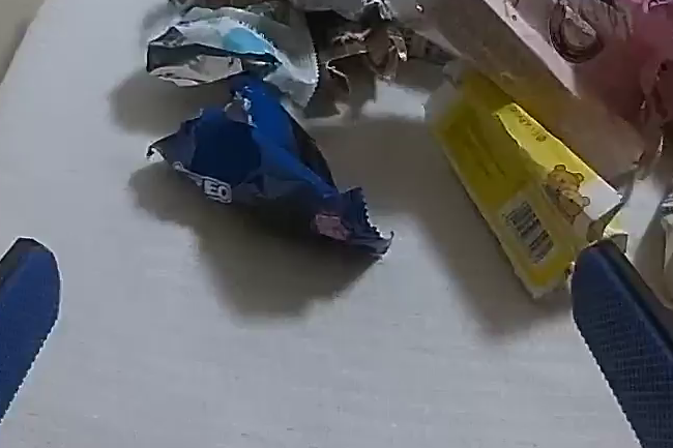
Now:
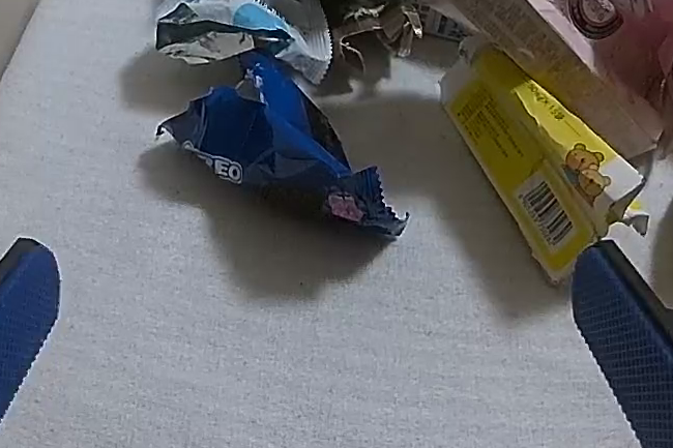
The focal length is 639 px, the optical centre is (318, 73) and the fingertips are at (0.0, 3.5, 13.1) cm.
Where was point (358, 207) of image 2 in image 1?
[344, 226]
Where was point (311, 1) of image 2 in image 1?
[298, 25]
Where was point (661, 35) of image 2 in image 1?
[642, 58]
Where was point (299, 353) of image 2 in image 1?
[290, 368]
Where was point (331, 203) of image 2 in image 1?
[318, 222]
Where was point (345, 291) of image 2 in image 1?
[333, 308]
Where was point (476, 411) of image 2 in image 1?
[464, 424]
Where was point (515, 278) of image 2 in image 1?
[499, 296]
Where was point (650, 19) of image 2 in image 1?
[631, 42]
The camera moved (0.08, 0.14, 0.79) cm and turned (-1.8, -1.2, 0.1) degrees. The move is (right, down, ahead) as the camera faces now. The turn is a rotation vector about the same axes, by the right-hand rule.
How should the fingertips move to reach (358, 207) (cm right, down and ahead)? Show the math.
In image 1: (344, 226)
Lens distortion: small
Without the rotation = (344, 226) rotated by (1.8, 1.2, -0.1) degrees = (357, 205)
Shift in y = 205 - 207 = -2 px, too small to triangulate
Depth: about 24.1 cm
Right of the camera = (x - centre x) * depth / focal length = (358 - 318) * 24.1 / 639 = 1.5 cm
Down from the camera = (y - centre y) * depth / focal length = (207 - 73) * 24.1 / 639 = 5.1 cm
From the fingertips = (right, down, depth) - fingertips = (1.5, 5.1, 24.1) - (0.0, 3.5, 13.1) = (1.5, 1.6, 11.0) cm
Would closing now pinch that exact spot? no
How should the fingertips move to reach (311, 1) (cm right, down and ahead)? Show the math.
In image 1: (298, 25)
Lens distortion: small
Without the rotation = (298, 25) rotated by (1.8, 1.2, -0.1) degrees = (311, 5)
Shift in y = 5 - 1 = 4 px, too small to triangulate
Depth: about 34.3 cm
Right of the camera = (x - centre x) * depth / focal length = (311 - 318) * 34.3 / 639 = -0.4 cm
Down from the camera = (y - centre y) * depth / focal length = (1 - 73) * 34.3 / 639 = -3.9 cm
From the fingertips = (right, down, depth) - fingertips = (-0.4, -3.9, 34.3) - (0.0, 3.5, 13.1) = (-0.4, -7.4, 21.2) cm
Would closing now pinch that exact spot? no
